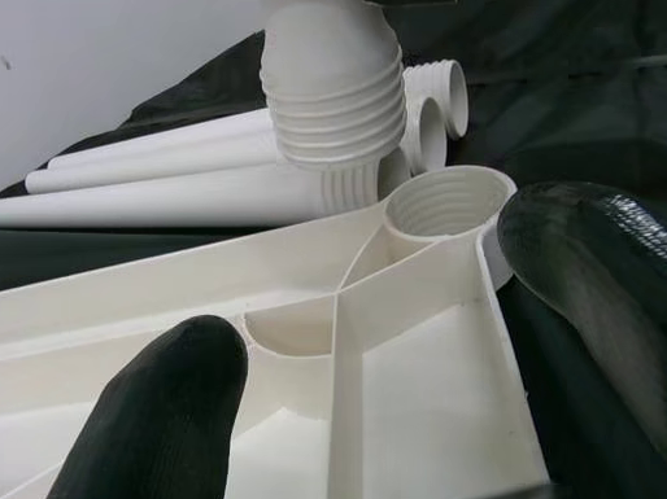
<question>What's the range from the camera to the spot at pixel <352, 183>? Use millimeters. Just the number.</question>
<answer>270</answer>
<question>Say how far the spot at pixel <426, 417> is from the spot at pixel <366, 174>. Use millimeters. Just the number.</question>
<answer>127</answer>
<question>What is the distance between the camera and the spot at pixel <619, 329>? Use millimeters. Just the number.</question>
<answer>65</answer>
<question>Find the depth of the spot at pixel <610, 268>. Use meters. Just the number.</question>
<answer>0.067</answer>
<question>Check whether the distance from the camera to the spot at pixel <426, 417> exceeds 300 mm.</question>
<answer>No.</answer>
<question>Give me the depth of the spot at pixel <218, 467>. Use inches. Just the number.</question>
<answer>3.2</answer>
